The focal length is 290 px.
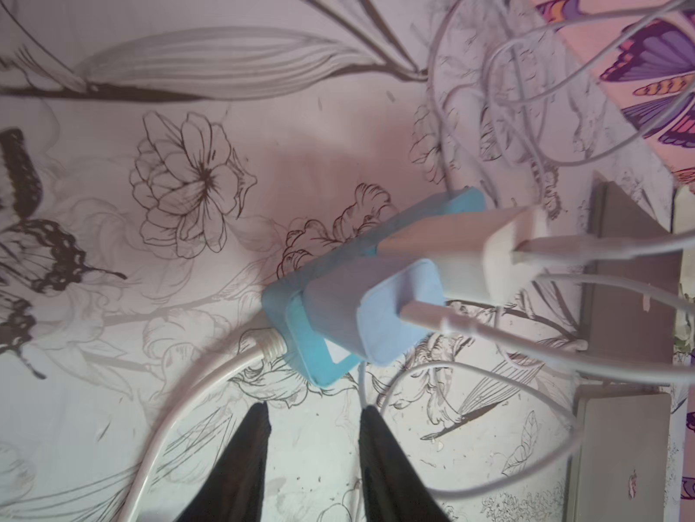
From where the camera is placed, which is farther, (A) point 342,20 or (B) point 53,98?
(A) point 342,20

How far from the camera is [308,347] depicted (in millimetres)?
135

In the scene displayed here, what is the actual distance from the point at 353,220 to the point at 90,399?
154 mm

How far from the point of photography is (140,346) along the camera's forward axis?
122 mm

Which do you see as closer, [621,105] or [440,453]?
[440,453]

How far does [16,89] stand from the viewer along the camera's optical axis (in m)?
0.10

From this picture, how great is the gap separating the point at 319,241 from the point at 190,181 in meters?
0.07

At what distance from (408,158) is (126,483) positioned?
0.23m

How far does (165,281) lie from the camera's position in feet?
0.42

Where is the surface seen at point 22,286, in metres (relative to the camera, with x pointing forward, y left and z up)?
(0.099, 0.125, -0.009)

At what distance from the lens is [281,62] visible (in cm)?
15.6

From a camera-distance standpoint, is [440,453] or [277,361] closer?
[277,361]

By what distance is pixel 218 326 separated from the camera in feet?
0.46

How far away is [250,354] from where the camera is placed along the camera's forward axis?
147mm

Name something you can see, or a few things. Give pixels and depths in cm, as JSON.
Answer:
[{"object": "pale blue brick", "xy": [373, 311], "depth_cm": 10.2}, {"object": "laptop charger", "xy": [454, 253], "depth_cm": 12.0}]

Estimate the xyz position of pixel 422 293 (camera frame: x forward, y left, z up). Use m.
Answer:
(0.115, -0.028, -0.011)

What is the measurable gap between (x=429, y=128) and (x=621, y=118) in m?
0.37

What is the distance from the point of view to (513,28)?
281 millimetres
